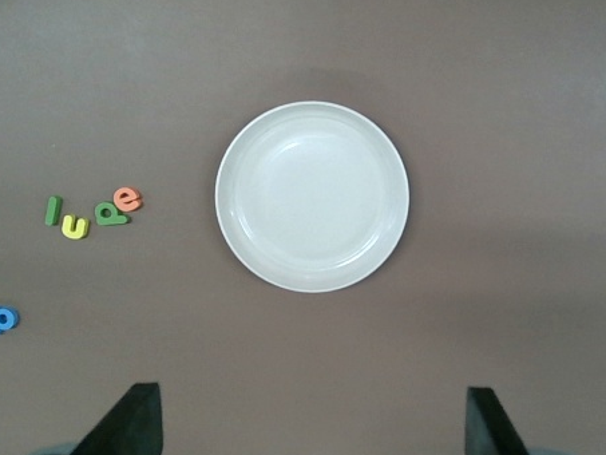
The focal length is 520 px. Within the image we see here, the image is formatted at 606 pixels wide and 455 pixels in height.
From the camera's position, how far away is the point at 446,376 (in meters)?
0.59

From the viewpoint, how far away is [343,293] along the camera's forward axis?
0.58m

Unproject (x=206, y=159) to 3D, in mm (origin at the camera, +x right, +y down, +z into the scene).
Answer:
(-101, -72, 558)

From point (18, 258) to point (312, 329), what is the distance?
1.089 feet

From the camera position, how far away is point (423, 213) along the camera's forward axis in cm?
55.2

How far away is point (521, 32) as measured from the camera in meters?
0.51

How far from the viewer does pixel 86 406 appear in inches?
24.72

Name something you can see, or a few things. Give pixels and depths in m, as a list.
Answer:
- empty beige plate [313,198]: 0.553 m

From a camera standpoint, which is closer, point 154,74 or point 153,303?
point 154,74

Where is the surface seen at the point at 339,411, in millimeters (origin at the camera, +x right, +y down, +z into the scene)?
(43, 213, 605)

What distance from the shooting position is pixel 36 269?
597 millimetres

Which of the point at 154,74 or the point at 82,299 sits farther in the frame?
the point at 82,299

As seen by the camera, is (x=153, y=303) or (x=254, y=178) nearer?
(x=254, y=178)

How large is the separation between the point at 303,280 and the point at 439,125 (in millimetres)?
220

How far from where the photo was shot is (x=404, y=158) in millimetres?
542

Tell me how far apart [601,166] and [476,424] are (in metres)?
0.50

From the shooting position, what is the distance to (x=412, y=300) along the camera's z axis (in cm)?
57.2

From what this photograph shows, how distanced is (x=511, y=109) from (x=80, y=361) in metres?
0.55
